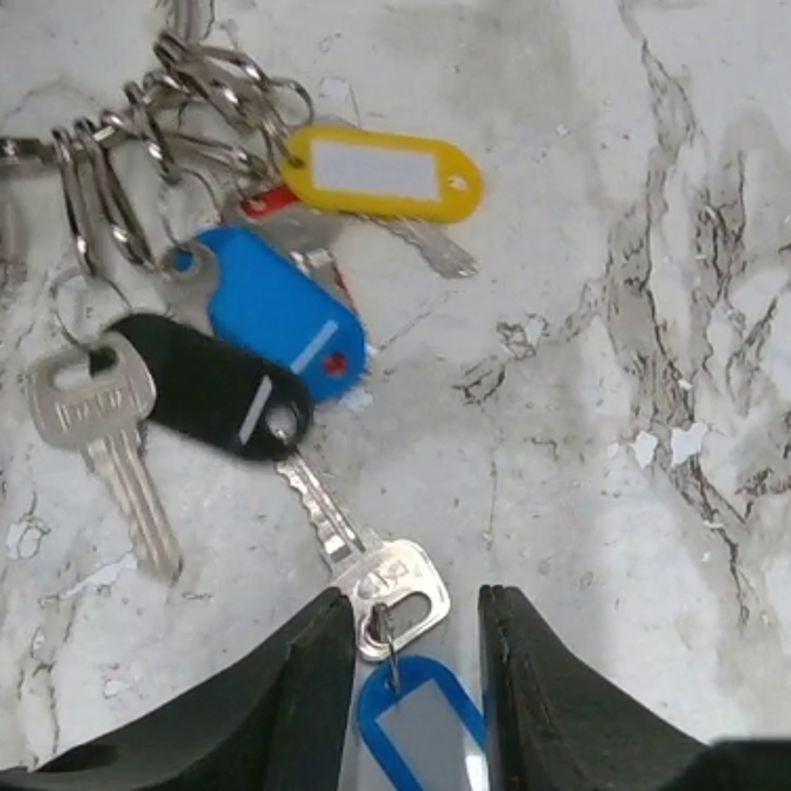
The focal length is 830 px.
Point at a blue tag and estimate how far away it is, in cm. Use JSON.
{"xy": [268, 308], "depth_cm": 17.3}
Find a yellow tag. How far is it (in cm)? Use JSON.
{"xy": [348, 167], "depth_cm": 19.4}
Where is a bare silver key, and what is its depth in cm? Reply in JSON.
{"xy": [95, 417], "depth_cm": 17.1}
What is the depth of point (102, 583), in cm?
16.3
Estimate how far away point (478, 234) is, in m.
0.199
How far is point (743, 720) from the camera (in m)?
0.179
